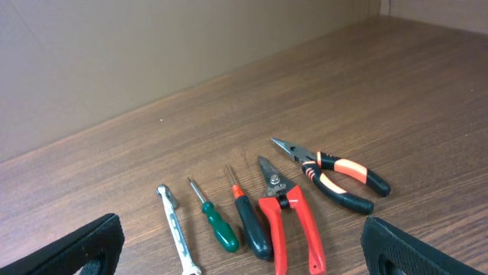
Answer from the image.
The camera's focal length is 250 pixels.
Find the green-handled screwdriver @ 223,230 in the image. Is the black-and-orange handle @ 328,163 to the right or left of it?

Right.

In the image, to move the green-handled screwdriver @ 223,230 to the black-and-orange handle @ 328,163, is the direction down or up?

Up.

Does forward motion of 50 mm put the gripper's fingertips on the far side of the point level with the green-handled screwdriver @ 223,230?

Nope.

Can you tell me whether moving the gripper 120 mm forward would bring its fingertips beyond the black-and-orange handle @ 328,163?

Nope.

